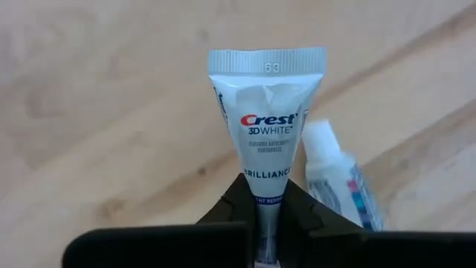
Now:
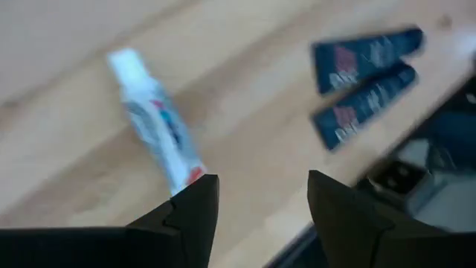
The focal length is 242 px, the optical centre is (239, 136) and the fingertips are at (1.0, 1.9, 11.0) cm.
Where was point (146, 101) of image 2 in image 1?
[339, 181]
